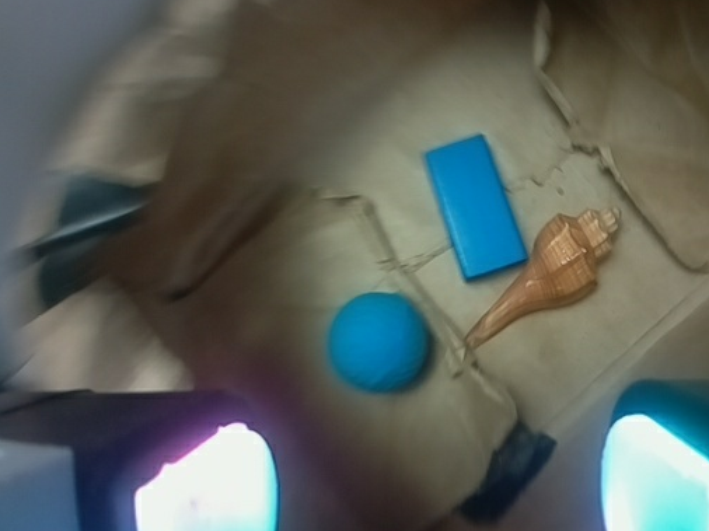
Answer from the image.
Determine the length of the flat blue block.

close to 6.2 cm

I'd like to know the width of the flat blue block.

I'd put it at 3.0 cm.

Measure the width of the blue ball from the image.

Looks like 4.5 cm.

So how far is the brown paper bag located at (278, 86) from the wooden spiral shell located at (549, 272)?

Somewhere around 13.9 cm.

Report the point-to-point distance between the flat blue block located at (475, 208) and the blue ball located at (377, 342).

Best guess: 7.3 cm.

